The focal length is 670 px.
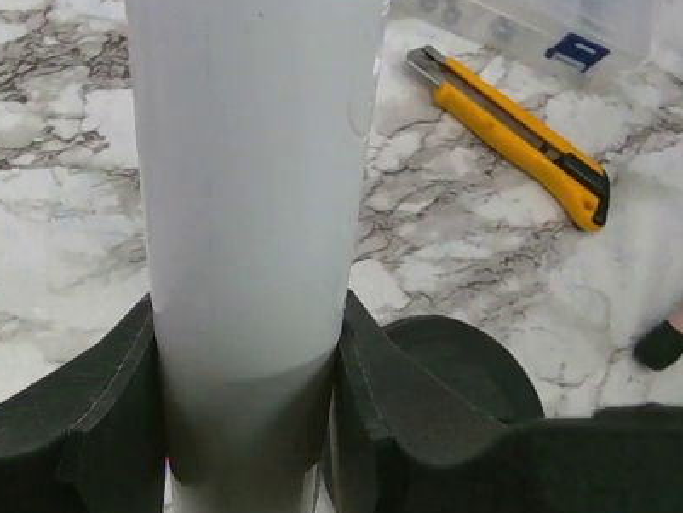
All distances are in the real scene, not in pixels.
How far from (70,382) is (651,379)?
14.43 inches

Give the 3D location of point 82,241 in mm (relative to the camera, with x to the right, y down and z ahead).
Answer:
(-114, -7, 285)

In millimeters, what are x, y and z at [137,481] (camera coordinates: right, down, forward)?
(-31, 34, 100)

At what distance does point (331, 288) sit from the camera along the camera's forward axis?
104 mm

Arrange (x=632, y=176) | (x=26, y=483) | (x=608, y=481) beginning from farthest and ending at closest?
(x=632, y=176)
(x=26, y=483)
(x=608, y=481)

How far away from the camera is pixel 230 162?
83 mm

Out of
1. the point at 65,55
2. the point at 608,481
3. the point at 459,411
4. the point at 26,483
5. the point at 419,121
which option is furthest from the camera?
the point at 419,121

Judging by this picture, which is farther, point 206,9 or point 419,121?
point 419,121

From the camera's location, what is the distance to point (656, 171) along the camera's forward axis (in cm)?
43.6

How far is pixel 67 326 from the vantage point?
0.27m

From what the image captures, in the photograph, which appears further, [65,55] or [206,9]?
[65,55]

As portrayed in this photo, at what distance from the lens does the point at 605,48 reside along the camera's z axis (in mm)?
382

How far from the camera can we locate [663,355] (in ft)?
1.23

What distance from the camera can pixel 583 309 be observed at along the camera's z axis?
15.04 inches

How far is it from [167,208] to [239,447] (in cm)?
4.8

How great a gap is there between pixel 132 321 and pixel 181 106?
0.05m

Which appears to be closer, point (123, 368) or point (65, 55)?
point (123, 368)

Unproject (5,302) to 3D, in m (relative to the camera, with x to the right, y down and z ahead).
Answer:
(-0.139, 0.019, 0.266)

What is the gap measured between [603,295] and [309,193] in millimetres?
339

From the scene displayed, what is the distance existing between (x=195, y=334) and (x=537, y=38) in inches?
13.73

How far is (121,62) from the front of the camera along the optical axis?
31.4 cm

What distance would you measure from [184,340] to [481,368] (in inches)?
9.57

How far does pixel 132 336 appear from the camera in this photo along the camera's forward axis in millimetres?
111
